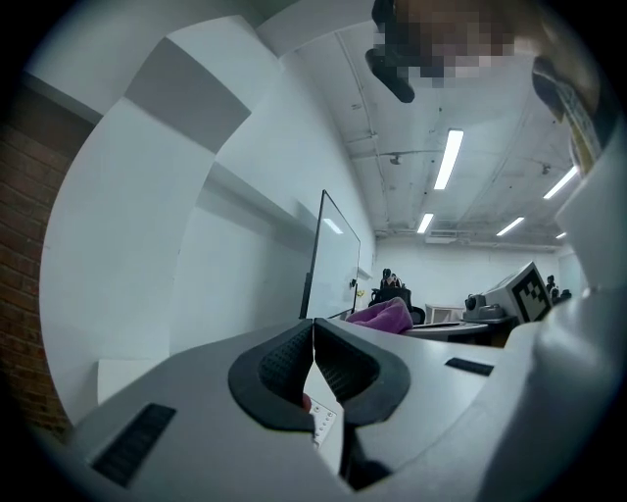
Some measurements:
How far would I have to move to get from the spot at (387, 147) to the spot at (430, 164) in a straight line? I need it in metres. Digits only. 0.96
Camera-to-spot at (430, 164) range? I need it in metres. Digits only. 1.99
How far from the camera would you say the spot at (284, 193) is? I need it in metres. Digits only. 0.82
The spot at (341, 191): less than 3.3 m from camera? yes
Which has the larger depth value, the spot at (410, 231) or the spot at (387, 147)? spot at (410, 231)
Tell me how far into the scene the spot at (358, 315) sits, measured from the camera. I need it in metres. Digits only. 0.18
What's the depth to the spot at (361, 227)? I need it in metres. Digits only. 2.86
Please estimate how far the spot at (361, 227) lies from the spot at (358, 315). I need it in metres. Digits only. 2.88
